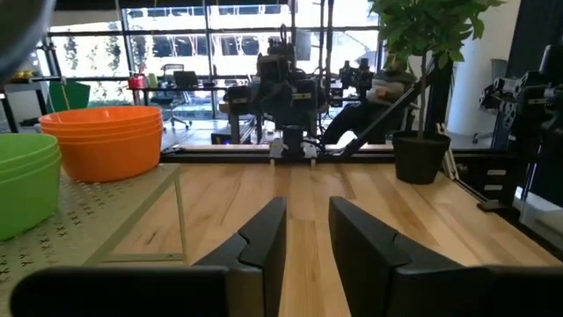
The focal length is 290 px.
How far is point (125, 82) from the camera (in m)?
4.209
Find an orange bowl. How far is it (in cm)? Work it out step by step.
Position in the image: (108, 161)
Opposite edges: (111, 141), (116, 180)
Apparent span = √((116 - 111)² + (180 - 141)²) = 39 px
Physical span ≈ 4.2 cm
Depth = focal length · physical span / apparent span = 290 · 4.2 / 39 = 31.2 cm
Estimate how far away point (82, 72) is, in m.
4.189
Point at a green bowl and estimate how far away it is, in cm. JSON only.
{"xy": [28, 190], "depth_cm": 20.1}
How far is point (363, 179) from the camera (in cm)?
66.2
